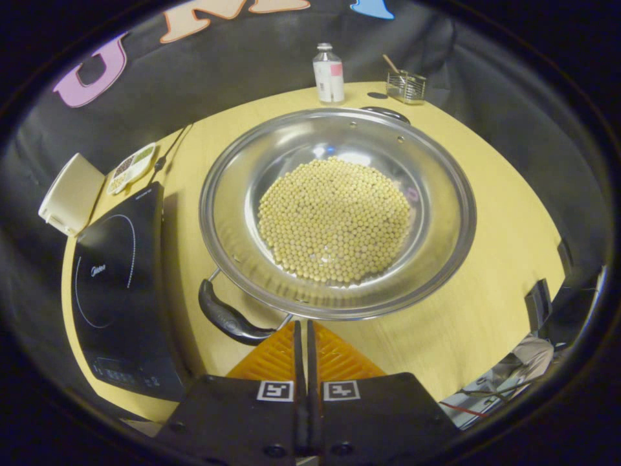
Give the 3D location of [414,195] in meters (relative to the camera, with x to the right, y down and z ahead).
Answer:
(0.120, -0.049, 0.213)

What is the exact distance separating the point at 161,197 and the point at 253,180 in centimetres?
15.2

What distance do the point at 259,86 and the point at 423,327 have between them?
2.133 ft

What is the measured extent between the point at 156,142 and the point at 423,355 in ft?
2.487

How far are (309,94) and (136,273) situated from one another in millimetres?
570

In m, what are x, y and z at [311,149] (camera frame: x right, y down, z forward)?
(0.002, -0.121, 0.247)

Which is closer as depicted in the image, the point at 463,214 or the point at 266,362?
the point at 266,362

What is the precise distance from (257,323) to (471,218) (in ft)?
0.801

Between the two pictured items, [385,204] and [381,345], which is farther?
[385,204]

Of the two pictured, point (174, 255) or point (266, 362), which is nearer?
point (266, 362)

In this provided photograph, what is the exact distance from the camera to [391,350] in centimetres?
16.0

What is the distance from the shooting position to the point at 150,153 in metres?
0.365

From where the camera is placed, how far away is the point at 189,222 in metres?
0.267

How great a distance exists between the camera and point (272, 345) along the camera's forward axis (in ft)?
0.338

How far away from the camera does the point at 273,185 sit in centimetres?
23.9

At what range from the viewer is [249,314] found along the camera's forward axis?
0.194 meters

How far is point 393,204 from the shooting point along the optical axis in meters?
0.220

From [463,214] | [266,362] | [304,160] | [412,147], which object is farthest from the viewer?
[304,160]

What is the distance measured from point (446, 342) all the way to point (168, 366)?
28.2 cm

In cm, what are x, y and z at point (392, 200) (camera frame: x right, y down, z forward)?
(9.4, -4.3, 22.2)

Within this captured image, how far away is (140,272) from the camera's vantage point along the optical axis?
0.171m

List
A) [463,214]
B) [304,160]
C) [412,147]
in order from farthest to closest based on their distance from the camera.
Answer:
[304,160] → [412,147] → [463,214]

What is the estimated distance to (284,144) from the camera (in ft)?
0.780
